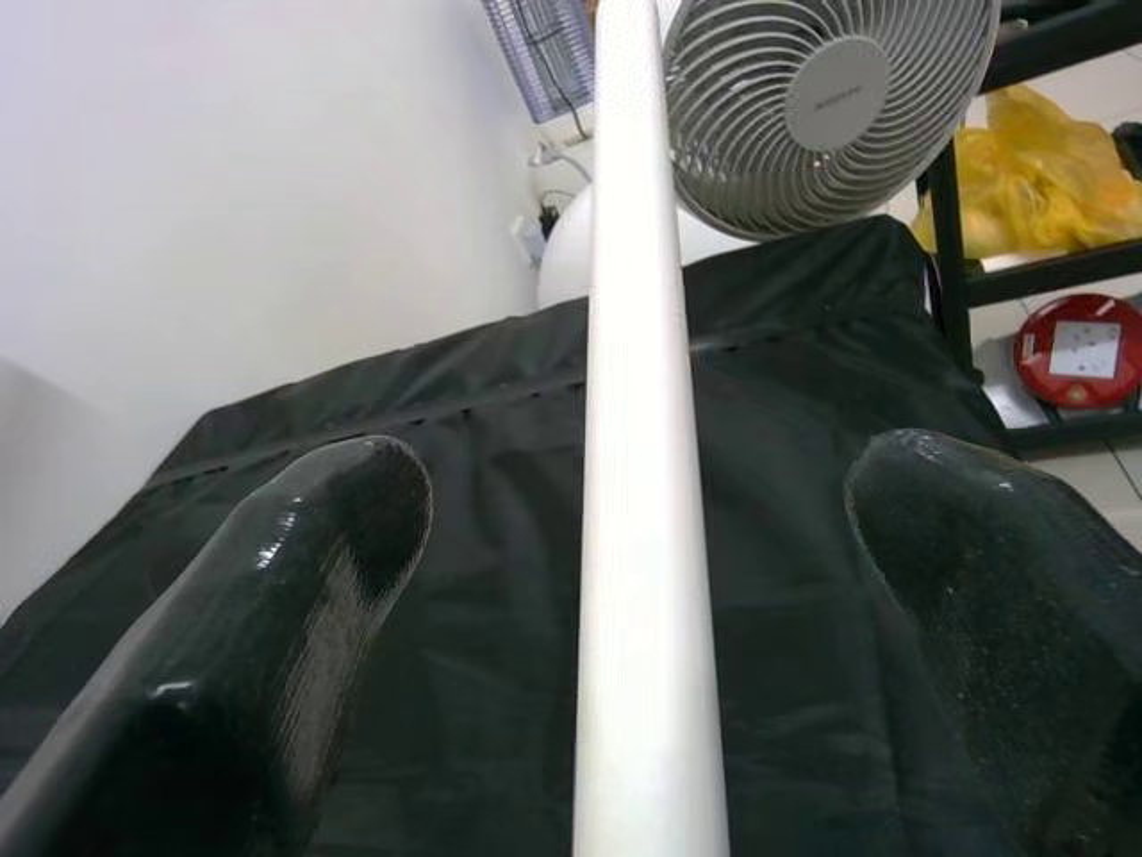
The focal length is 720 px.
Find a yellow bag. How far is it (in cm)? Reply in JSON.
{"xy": [1044, 183], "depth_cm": 88.4}
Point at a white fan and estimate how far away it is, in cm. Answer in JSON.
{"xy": [791, 115], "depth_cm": 48.0}
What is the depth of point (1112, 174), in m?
0.872
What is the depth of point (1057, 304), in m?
1.034
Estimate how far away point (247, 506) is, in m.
0.072
